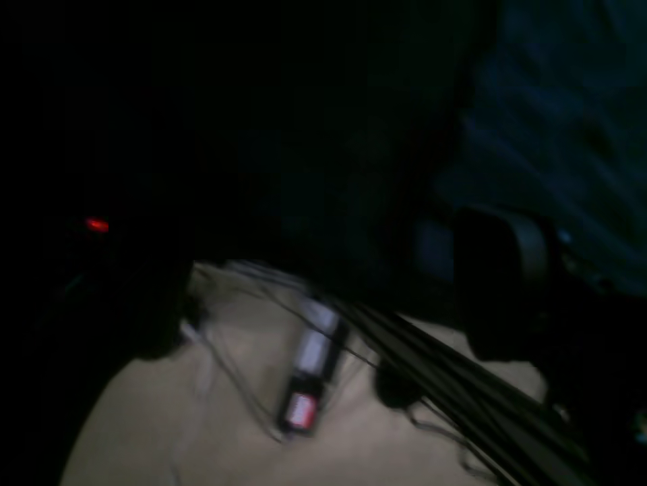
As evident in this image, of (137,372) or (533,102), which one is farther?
(137,372)

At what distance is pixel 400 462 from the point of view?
1.037 m

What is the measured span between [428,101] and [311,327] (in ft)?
2.643

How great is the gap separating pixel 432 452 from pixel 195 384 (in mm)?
717

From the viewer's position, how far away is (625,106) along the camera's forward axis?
0.640 ft

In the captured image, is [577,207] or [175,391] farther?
[175,391]

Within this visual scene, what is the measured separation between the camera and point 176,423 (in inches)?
33.62

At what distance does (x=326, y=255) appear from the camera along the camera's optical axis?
15.5cm

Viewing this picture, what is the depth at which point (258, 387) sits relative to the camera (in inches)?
35.28

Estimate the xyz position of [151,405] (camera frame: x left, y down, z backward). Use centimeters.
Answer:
(39.0, 36.9, -83.4)

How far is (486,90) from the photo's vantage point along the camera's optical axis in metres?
0.167

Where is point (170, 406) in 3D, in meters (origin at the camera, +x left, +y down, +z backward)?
(0.352, 0.378, -0.846)

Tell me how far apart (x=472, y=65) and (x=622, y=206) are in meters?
0.127

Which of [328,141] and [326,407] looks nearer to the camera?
[328,141]

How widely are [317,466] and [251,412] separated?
24.8 cm

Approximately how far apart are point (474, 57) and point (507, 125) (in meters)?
0.035

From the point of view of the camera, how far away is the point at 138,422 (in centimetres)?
83.0

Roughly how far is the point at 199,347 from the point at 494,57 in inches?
33.03

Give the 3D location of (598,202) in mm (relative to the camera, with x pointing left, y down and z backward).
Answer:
(-153, -23, -199)

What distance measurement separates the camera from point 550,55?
0.174 metres

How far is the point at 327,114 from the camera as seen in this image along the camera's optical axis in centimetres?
14.8
